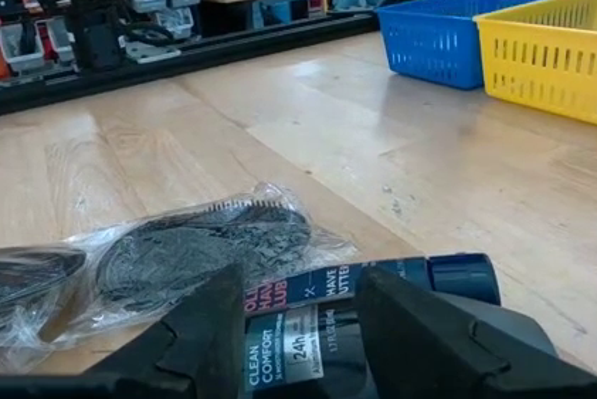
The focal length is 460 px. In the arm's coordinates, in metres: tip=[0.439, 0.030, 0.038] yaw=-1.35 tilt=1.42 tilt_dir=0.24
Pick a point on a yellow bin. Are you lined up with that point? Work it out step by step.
Yellow bin: at (594, 51)
Spot straight below the gripper: (305, 319)
Error right in the image: about 0.181 m
Error up in the image: about 0.182 m
Image right, in the arm's axes = (cos(yaw), sin(yaw)) = (cos(-1.35), sin(-1.35)) = (0.219, -0.976)
Image up, in the arm's axes = (-sin(yaw), cos(yaw)) = (0.976, 0.219)
Move = error right * image right + error up * image up = 0.181 * (0.219, -0.976) + 0.182 * (0.976, 0.219) = (0.217, -0.137) m
Target = tip + move = (0.439, 0.030) + (0.217, -0.137) = (0.656, -0.107) m
Distance to move = sqrt(0.217^2 + (-0.137)^2) = 0.257 m
Lined up (within 0.02 m)? 0.257 >= 0.02, so no
